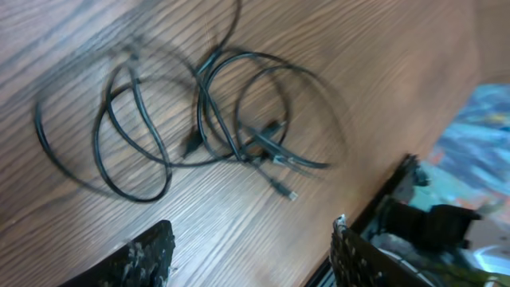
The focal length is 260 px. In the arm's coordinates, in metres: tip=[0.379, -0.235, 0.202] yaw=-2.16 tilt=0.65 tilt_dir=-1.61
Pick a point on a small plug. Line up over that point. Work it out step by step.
Small plug: at (195, 140)
Going straight down, the gripper lands at: (146, 152)
Gap right in the picture ≈ 0.054 m
Gap up in the picture ≈ 0.009 m
Picture right, in the arm's axes = (cos(yaw), sin(yaw)) = (cos(-2.16), sin(-2.16)) = (-0.556, -0.831)
Picture up, in the arm's axes = (-sin(yaw), cos(yaw)) = (0.831, -0.556)
Move = gap right · picture right + gap up · picture up = 0.054 · (-0.556, -0.831) + 0.009 · (0.831, -0.556) = (-0.023, -0.050) m
Target = tip + move = (0.379, -0.235) + (-0.023, -0.050) = (0.356, -0.285) m
Length of the move = √((-0.023)² + (-0.050)²) = 0.055 m
Lined up already (within 0.02 m)? 0.055 ≥ 0.02, so no
